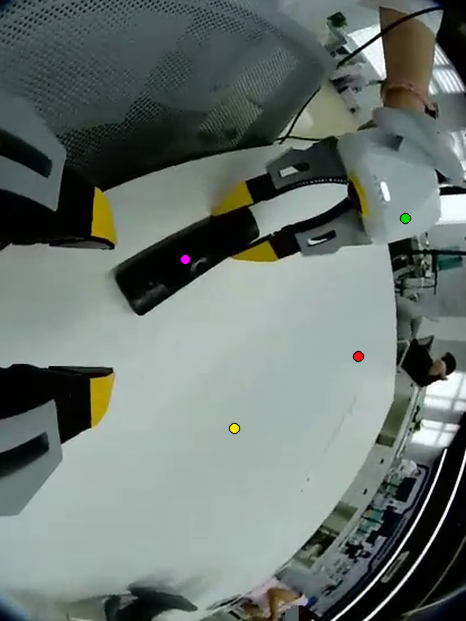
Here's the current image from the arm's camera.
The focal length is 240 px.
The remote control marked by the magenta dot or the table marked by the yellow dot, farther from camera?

That's the table.

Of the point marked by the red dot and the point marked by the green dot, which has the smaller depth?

I'd say the point marked by the green dot.

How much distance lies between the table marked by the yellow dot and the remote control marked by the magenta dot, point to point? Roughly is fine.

About 20 cm.

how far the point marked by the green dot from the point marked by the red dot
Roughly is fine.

Close to 47 cm.

